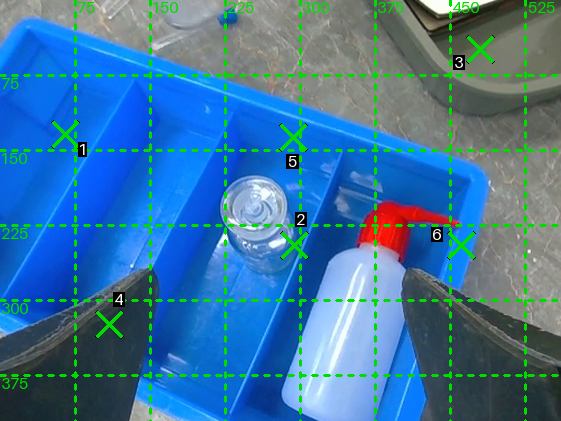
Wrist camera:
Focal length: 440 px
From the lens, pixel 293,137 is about 304 mm away.
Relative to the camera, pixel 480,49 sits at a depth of 384 mm.
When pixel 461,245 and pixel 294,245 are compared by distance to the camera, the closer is pixel 461,245.
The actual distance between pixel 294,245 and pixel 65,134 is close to 228 mm.
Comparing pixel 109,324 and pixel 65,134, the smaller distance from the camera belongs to pixel 109,324.
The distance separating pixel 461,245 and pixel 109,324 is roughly 200 mm.
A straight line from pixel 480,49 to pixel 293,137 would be 207 mm long.
